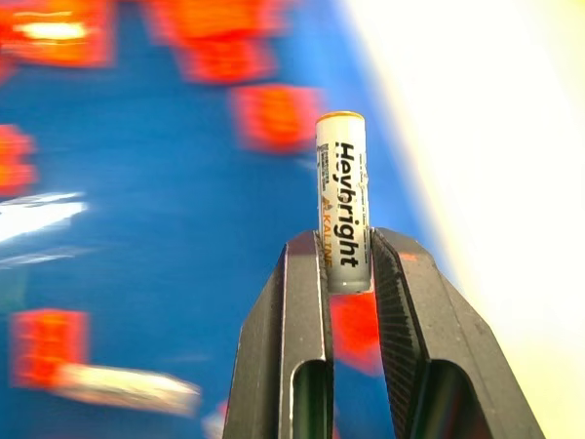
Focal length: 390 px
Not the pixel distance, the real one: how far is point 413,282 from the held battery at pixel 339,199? 0.033 m.
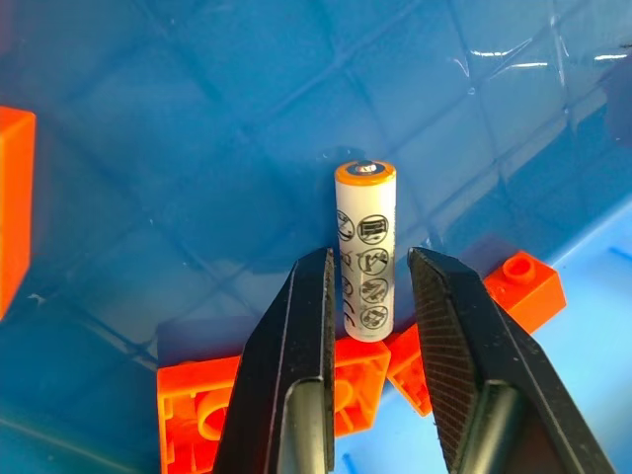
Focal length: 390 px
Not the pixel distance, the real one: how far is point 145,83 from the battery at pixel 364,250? 0.057 m.
